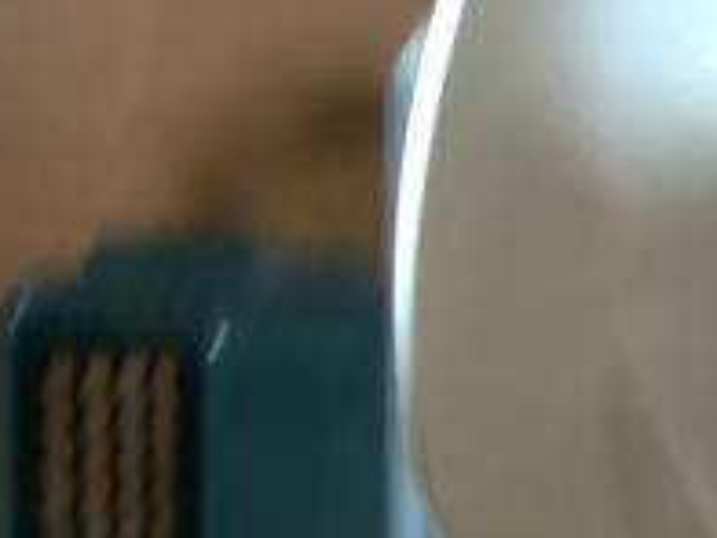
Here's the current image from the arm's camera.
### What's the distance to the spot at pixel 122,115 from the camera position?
47.4 cm

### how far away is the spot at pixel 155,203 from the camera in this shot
46.3 cm

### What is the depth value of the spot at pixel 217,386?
43.7 cm

